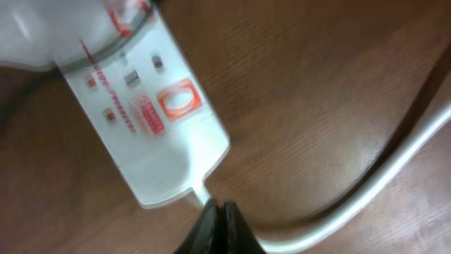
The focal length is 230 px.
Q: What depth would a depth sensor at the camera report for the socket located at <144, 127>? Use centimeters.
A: Around 13.4 cm.
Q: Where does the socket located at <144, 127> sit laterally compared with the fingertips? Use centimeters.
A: From here, 4.6 cm left.
